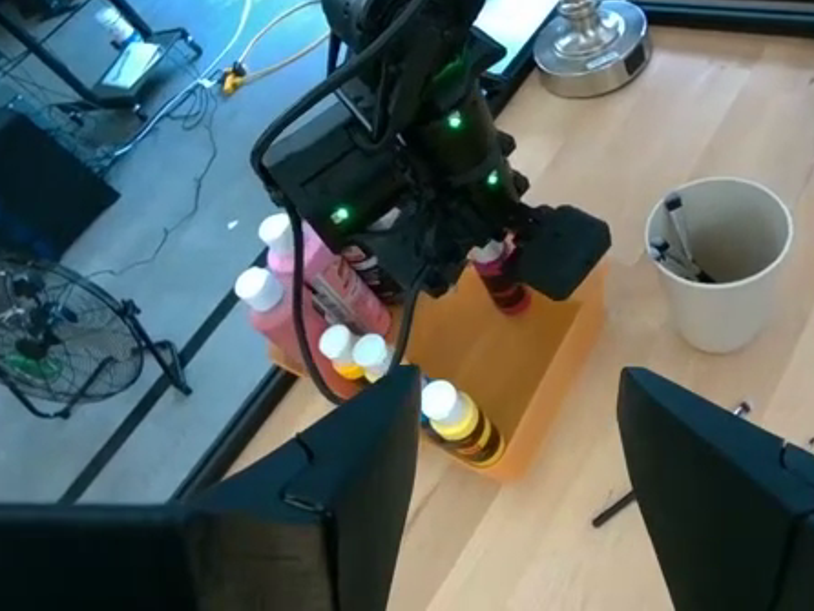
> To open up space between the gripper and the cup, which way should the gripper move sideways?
Left.
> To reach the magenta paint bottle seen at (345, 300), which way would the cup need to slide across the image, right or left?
Left.
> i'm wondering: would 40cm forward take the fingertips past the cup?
Yes.
